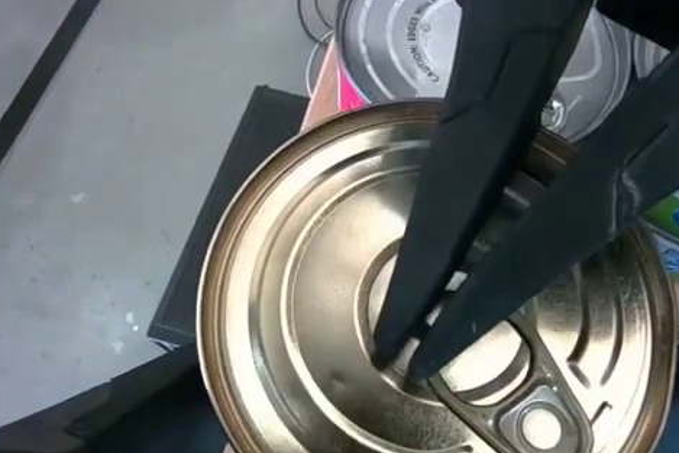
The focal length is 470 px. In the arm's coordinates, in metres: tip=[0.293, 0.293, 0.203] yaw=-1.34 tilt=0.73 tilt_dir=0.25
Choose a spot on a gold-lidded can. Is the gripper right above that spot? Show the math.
Gold-lidded can: at (338, 311)
Where the gripper would land: (428, 342)
Gap right in the picture ≈ -0.017 m
Gap up in the picture ≈ 0.000 m
Picture right, in the arm's axes = (cos(yaw), sin(yaw)) = (cos(-1.34), sin(-1.34)) = (0.229, -0.973)
Picture up, in the arm's axes = (-sin(yaw), cos(yaw)) = (0.973, 0.229)
Move = gap right * picture right + gap up * picture up = -0.017 * (0.229, -0.973) + 0.000 * (0.973, 0.229) = (-0.004, 0.017) m
Target = tip + move = (0.293, 0.293) + (-0.004, 0.017) = (0.289, 0.310) m
Distance to move = sqrt((-0.004)^2 + 0.017^2) = 0.017 m
Lined up (within 0.02 m)? 0.017 < 0.02, so yes
